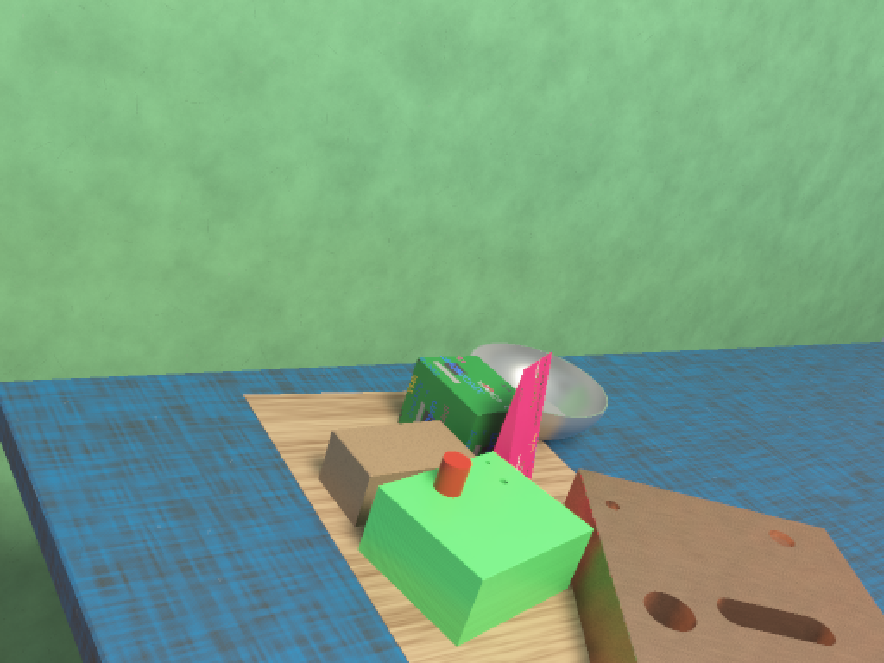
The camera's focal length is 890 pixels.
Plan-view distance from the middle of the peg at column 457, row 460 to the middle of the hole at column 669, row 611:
167 millimeters
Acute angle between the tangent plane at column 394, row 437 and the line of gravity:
90 degrees
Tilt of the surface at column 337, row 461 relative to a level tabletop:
90 degrees
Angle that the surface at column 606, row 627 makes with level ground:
90 degrees
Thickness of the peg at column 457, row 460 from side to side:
21 millimeters
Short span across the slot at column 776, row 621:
27 millimeters
